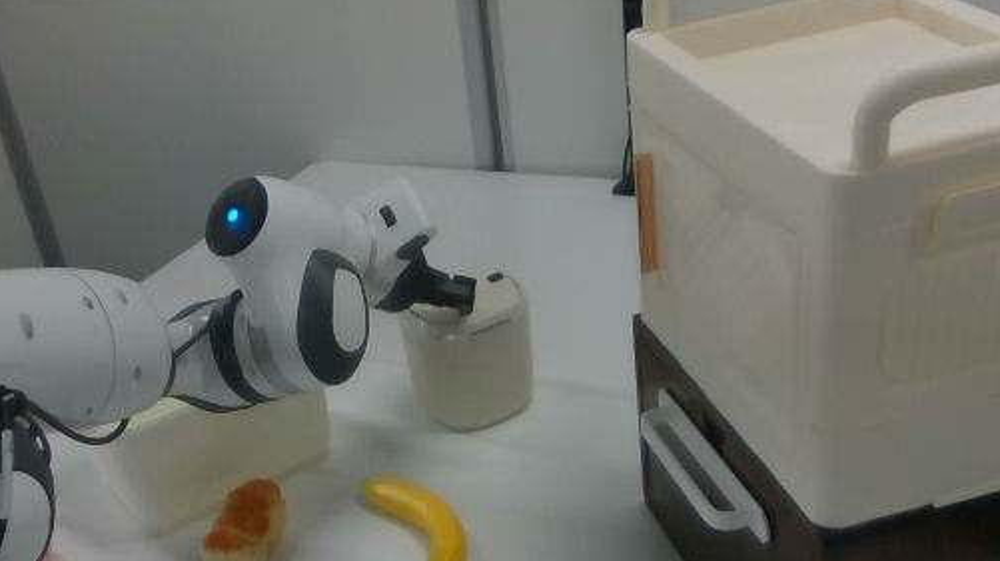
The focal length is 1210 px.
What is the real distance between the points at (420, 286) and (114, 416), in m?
0.41
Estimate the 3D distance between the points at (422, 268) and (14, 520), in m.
0.56
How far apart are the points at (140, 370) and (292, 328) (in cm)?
19.8
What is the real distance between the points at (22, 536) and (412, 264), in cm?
54.8
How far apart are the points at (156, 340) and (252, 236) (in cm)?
18.4
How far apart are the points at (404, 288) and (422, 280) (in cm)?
2.4
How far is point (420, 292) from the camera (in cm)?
115.9
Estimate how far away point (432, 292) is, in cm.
117.3
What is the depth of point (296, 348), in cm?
98.5
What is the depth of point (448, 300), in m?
1.23
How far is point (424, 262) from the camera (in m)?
1.16
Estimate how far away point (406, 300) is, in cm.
115.4
